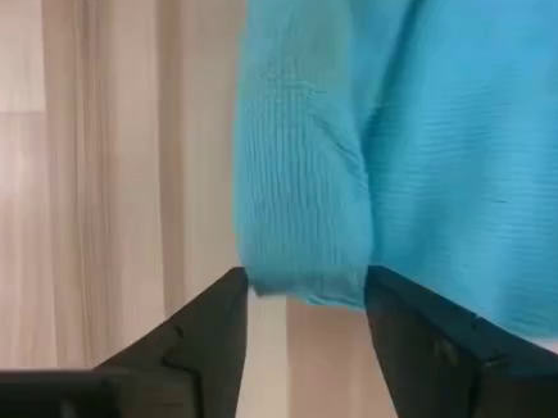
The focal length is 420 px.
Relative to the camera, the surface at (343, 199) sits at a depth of 105 mm.
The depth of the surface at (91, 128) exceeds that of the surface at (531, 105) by 32 mm.
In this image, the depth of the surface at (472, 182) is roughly 113 mm.
